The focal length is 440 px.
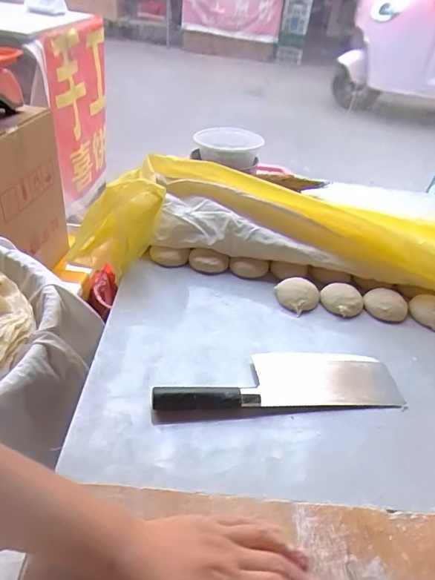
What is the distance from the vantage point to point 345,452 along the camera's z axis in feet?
1.50

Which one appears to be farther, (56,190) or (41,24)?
(41,24)

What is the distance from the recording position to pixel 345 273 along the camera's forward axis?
2.228 ft

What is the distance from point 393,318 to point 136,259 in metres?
0.40

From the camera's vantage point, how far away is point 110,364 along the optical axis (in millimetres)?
512

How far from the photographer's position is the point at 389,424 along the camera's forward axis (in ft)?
1.60

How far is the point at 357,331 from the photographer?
607 mm

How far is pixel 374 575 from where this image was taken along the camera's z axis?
14.13 inches

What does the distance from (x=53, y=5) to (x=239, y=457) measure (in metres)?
1.52

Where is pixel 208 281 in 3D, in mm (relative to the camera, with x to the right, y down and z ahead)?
(-13, -13, 663)

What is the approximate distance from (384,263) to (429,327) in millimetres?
123

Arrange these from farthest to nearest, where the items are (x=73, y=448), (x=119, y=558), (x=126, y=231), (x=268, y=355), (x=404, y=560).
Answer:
(x=126, y=231), (x=268, y=355), (x=73, y=448), (x=404, y=560), (x=119, y=558)

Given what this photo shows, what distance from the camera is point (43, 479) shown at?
1.070 ft

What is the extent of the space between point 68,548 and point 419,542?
0.30 metres

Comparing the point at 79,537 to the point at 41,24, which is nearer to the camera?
the point at 79,537

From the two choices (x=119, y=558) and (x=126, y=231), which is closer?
(x=119, y=558)

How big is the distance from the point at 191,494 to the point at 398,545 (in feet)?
0.61

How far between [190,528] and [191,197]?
504mm

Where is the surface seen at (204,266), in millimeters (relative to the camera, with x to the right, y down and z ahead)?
(-20, -36, 675)

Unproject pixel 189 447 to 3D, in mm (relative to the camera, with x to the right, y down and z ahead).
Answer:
(-28, 159, 439)

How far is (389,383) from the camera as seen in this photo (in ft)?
1.74

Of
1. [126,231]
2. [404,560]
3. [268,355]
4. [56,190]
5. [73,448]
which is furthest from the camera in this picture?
[56,190]

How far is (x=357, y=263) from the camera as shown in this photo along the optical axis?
710mm
